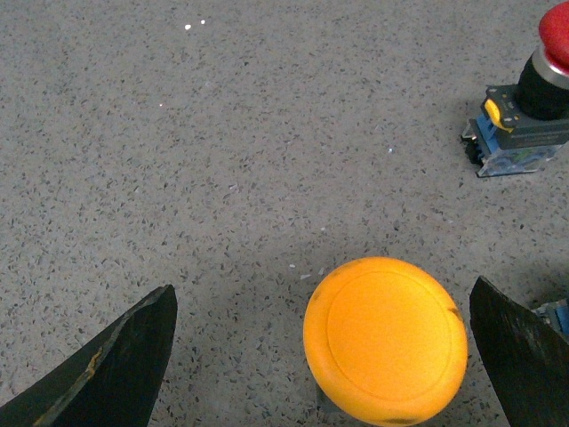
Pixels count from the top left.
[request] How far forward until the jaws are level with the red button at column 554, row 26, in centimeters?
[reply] about 7.6 cm
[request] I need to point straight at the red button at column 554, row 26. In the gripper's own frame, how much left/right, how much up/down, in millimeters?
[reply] 94 mm right, 66 mm up
